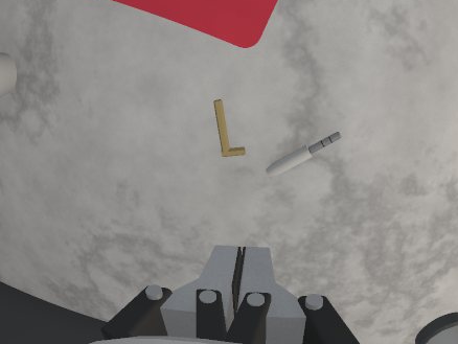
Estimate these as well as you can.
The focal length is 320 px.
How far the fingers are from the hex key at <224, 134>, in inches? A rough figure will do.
7 in
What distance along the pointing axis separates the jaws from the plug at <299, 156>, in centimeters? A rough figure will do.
17 cm
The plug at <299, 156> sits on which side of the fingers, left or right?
Right
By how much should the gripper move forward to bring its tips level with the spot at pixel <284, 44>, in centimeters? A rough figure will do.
18 cm
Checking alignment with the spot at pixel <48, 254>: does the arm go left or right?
Left
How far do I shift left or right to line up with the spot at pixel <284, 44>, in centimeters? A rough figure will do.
2 cm right
